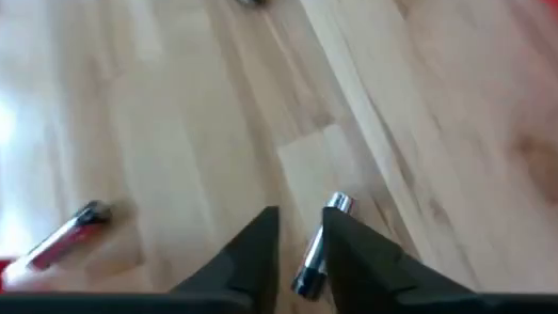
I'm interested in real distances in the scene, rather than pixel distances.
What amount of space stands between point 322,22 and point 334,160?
7.7cm

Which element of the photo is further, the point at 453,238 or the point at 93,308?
the point at 453,238

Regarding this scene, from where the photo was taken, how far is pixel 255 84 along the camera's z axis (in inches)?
7.56

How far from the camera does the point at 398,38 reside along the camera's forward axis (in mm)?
179

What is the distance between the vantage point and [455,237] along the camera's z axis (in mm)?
152

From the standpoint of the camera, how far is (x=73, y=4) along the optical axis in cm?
23.8

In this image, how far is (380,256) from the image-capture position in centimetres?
7.2

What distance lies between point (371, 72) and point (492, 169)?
0.238 ft

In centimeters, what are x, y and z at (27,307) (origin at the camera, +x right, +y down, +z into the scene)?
(-2.5, 1.5, 3.4)

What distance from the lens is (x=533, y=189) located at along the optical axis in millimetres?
149

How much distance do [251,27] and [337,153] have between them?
0.090 m

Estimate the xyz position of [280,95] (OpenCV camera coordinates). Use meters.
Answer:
(0.000, -0.033, 0.187)

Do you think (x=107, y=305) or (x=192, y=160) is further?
(x=192, y=160)

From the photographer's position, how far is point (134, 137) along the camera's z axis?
0.665ft

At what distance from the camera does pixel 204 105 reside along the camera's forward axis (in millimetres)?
196

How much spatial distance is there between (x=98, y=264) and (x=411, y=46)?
205 millimetres

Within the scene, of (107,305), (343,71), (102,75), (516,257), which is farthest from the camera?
(102,75)

